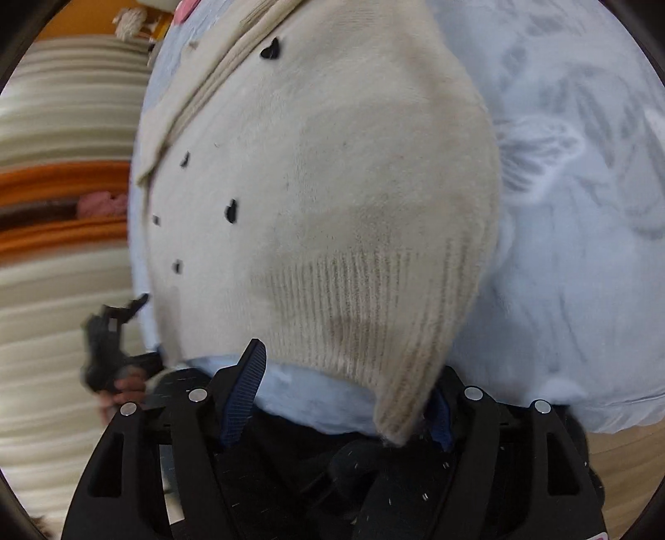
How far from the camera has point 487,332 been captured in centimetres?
10.1

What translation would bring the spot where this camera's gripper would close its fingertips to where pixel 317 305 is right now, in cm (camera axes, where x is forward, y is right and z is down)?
(2.0, -1.1, -2.2)

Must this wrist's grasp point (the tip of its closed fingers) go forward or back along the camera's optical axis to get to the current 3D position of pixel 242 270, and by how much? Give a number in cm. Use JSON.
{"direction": "forward", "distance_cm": 6.6}

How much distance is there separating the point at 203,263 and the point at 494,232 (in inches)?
9.86

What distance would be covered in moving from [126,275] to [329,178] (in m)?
1.34

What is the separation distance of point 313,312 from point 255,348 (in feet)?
0.16

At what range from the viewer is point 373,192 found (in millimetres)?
119

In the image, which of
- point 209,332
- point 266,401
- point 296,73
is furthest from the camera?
point 209,332

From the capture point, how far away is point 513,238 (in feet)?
0.30

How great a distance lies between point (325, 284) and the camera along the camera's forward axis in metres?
0.14

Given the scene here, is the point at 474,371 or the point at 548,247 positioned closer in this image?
the point at 548,247

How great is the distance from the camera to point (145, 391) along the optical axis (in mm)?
256

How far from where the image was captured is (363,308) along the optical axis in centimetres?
13.0

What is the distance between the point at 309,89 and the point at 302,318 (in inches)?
5.90

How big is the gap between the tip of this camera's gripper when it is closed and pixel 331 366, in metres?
0.02

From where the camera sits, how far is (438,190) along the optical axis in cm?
9.8

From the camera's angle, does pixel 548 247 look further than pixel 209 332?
No

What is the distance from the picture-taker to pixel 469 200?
0.09m

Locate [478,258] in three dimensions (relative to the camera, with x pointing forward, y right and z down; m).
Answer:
(0.090, 0.056, -0.008)

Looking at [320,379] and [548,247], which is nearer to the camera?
[548,247]

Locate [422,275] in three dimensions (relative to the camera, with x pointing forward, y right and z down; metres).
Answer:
(0.106, 0.038, -0.002)

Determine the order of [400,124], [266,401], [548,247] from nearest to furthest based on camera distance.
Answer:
[548,247]
[400,124]
[266,401]

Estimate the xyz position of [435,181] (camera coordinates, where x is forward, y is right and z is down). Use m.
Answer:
(0.098, 0.043, -0.042)

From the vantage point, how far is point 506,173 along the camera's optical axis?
0.287 feet

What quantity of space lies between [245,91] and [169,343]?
0.37 meters

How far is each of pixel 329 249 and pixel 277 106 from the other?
4.56 inches

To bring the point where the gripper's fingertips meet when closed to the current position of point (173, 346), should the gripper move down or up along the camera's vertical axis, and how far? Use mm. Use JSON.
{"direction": "down", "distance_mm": 68}
